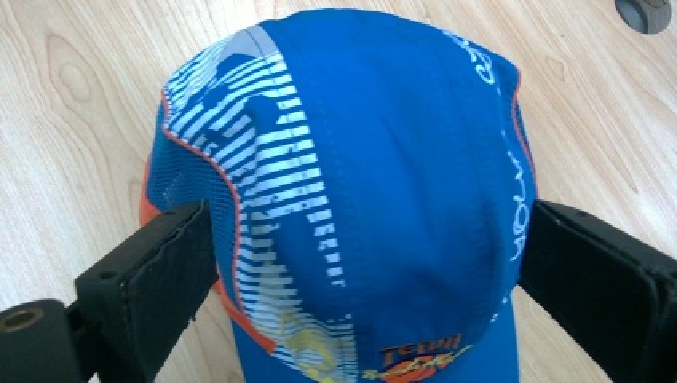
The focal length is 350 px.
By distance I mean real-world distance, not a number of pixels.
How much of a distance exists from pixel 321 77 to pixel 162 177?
0.067 m

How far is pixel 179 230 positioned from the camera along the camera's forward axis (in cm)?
7.8

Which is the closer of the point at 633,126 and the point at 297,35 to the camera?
the point at 297,35

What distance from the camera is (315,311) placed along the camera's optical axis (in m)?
0.106

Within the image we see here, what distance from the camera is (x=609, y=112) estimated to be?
24.3 centimetres

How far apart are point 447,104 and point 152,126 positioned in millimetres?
165

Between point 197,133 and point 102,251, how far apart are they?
12.3 centimetres

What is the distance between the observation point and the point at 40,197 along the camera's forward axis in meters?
0.182

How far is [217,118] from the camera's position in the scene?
0.340 feet

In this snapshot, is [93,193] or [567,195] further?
[567,195]

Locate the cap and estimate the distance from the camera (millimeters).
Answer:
(376, 184), 98 millimeters

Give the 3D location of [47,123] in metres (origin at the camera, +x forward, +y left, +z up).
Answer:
(0.188, 0.159, 0.038)

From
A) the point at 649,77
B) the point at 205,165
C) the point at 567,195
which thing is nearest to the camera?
the point at 205,165

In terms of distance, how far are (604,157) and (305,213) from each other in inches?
9.43

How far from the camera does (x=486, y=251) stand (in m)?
0.104

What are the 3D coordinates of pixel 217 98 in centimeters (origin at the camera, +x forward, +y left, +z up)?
(10.5, 3.6, 2.9)

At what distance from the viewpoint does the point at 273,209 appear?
0.099 metres

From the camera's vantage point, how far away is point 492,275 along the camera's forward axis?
0.305 feet
